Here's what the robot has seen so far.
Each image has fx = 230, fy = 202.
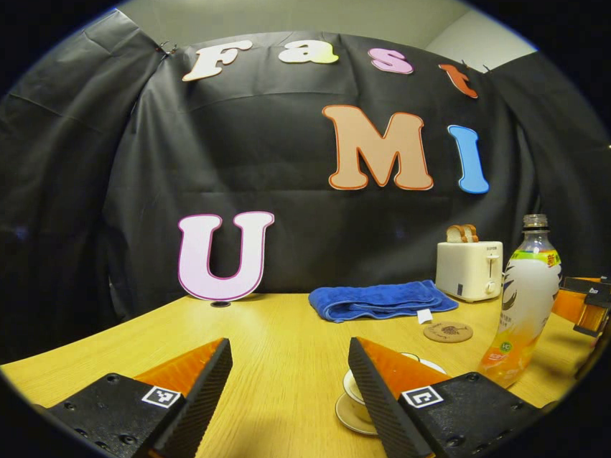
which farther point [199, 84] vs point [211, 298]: point [199, 84]
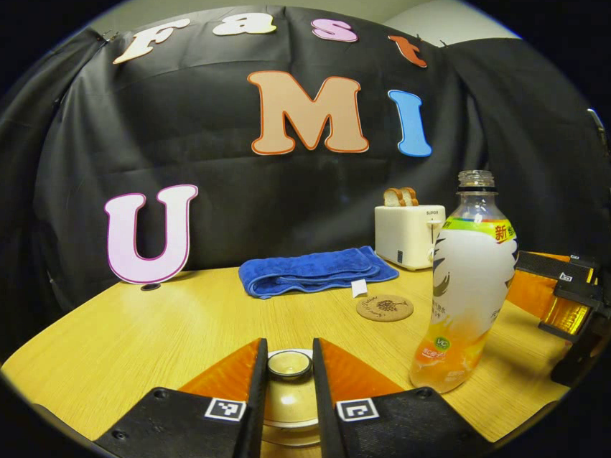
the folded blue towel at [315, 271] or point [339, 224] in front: folded blue towel at [315, 271]
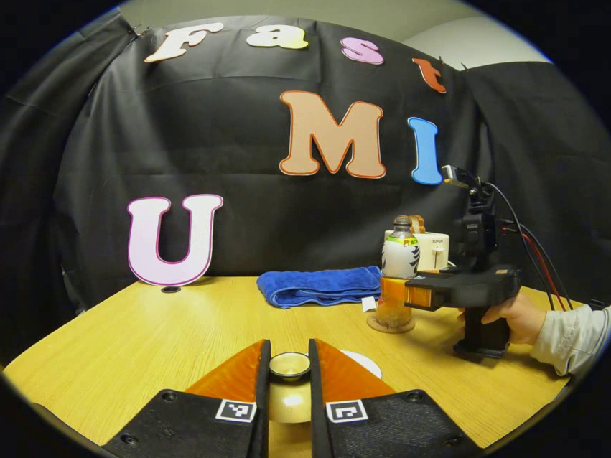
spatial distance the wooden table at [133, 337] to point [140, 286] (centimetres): 34.6
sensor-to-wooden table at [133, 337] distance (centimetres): 25.7
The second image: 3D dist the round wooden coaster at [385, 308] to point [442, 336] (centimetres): 22.5
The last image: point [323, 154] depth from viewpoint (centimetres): 69.5
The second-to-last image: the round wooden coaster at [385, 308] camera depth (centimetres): 33.0
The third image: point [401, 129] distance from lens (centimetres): 75.6
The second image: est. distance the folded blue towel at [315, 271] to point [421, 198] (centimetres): 52.2
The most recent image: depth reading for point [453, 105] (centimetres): 80.4
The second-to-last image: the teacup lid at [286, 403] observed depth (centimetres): 13.0
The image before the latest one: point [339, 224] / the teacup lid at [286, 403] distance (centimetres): 60.7
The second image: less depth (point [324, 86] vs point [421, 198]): point [324, 86]
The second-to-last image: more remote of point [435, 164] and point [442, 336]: point [435, 164]
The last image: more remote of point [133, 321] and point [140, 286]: point [140, 286]
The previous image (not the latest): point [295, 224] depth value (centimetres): 67.4
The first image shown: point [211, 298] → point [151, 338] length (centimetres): 30.2
